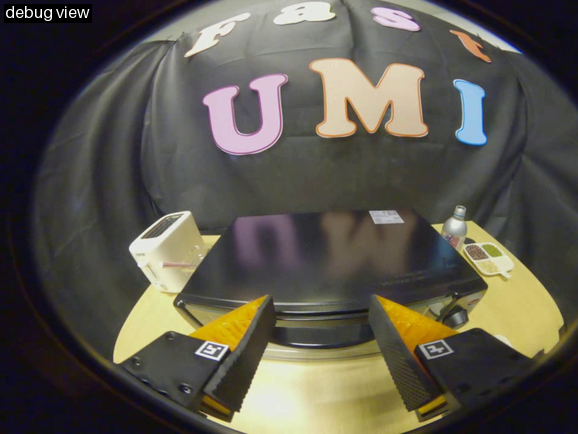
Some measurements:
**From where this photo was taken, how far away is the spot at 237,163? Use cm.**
63.6 centimetres

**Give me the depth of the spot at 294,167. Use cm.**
61.3 centimetres

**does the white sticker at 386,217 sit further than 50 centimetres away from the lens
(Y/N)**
N

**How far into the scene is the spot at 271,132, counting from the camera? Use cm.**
56.9 centimetres

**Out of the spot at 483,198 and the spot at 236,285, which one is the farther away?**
the spot at 483,198

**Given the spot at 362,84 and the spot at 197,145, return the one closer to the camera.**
the spot at 362,84

